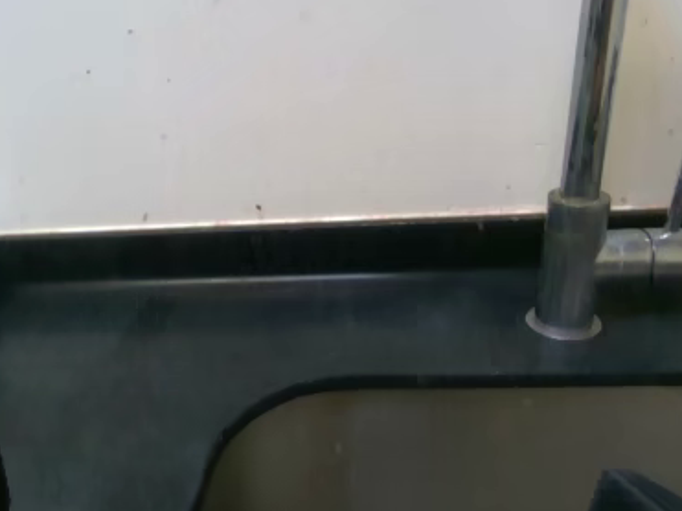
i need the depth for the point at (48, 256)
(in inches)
Somewhere near 21.7 in.
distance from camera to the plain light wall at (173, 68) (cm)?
Its depth is about 50.8 cm.
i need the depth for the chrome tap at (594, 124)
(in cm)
Around 39.1 cm.
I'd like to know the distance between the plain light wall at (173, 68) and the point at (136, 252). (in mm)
Just about 168 mm.
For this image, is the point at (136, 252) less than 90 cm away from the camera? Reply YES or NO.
YES
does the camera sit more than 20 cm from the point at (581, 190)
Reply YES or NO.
YES
